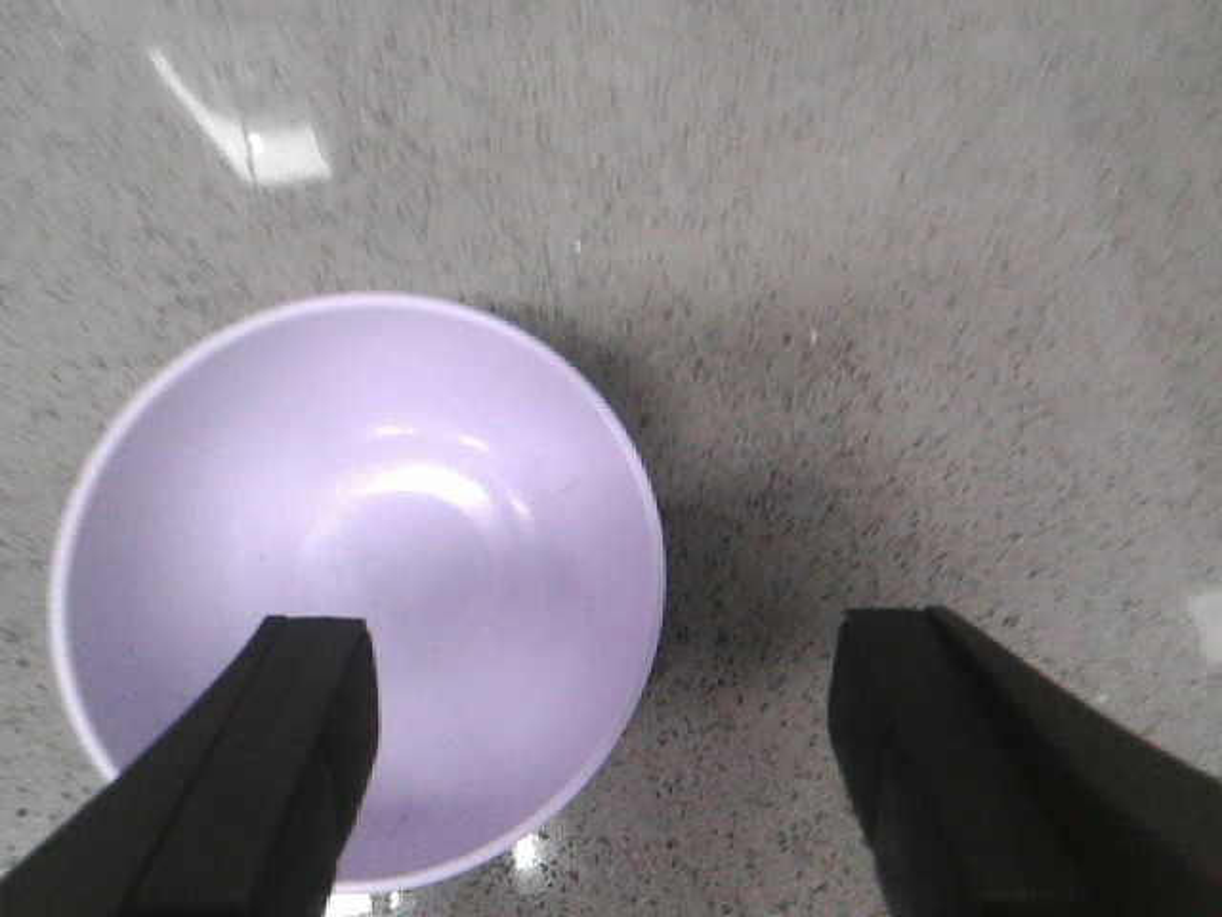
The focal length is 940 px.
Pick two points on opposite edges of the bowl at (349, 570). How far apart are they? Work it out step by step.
True size ≈ 13.0 cm
Endpoints: (98, 447), (633, 710)
Size in pixels = √((633 − 98)² + (710 − 447)²) = 596 px
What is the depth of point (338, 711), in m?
0.097
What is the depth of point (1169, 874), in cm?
6.5
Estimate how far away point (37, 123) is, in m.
0.282
